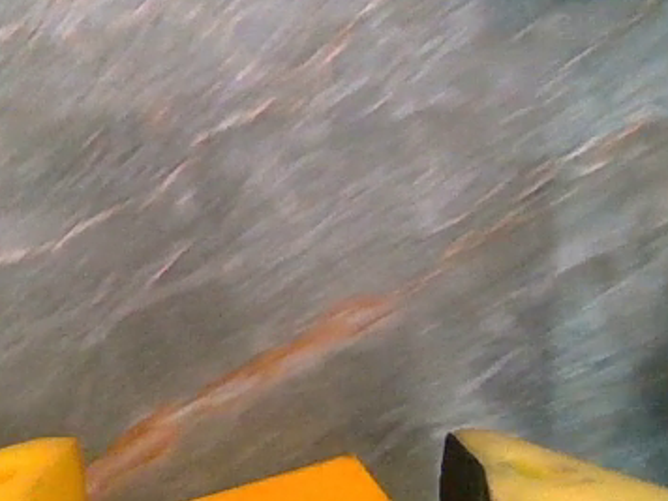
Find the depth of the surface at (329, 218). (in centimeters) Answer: 10.4 cm from the camera.
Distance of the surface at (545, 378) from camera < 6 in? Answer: yes
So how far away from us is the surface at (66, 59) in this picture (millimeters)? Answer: Around 92 mm.
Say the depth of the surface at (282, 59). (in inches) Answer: About 3.9 in from the camera.
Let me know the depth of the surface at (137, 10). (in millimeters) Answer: About 94 mm from the camera.
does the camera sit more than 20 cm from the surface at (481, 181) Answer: no
